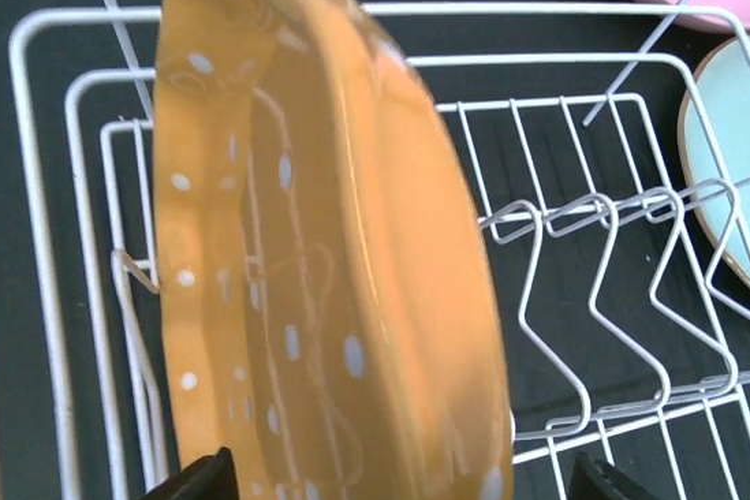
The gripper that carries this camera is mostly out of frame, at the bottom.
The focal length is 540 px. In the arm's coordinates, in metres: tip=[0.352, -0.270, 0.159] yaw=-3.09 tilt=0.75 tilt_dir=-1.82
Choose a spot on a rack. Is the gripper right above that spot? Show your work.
Rack: pixel (532, 221)
Spot straight below the gripper: (316, 463)
Gap right in the image: about 0.108 m
Gap up in the image: about 0.124 m
Image right, in the arm's axes = (cos(yaw), sin(yaw)) = (cos(-3.09), sin(-3.09)) = (-0.999, -0.052)
Image up, in the arm's axes = (-sin(yaw), cos(yaw)) = (0.052, -0.999)
Move = gap right * image right + gap up * image up = 0.108 * (-0.999, -0.052) + 0.124 * (0.052, -0.999) = (-0.101, -0.129) m
New position = tip + move = (0.352, -0.270) + (-0.101, -0.129) = (0.251, -0.399) m
Length of the move = sqrt((-0.101)^2 + (-0.129)^2) = 0.164 m
Lined up (within 0.02 m)? 0.164 >= 0.02, so no
